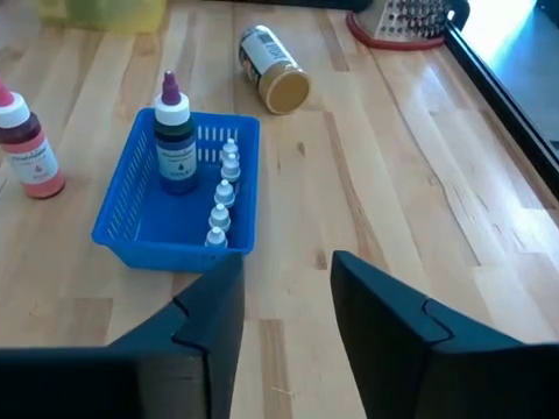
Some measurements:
Prompt: how much further back is the spot at pixel (391, 182) compared to the spot at pixel (191, 214)
Tell me briefly.
Response: Something like 6 cm.

Prompt: how much further back is the spot at pixel (129, 76) compared to the spot at pixel (519, 334)
Tell me briefly.
Response: Something like 16 cm.

Prompt: how much further back is the spot at pixel (519, 68) compared to the spot at pixel (247, 69)
Tell me briefly.
Response: Something like 197 cm.

Prompt: What distance separates the spot at pixel (517, 277) from the camera? Answer in a sentence.
Response: I'd estimate 35 cm.

